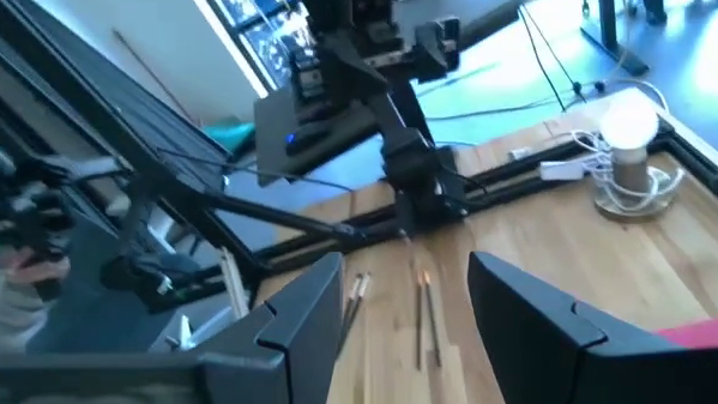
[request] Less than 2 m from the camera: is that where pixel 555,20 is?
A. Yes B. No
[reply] B. No
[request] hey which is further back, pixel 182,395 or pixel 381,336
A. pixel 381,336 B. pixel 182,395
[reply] A. pixel 381,336
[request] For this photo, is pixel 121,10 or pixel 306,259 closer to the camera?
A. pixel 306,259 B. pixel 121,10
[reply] A. pixel 306,259
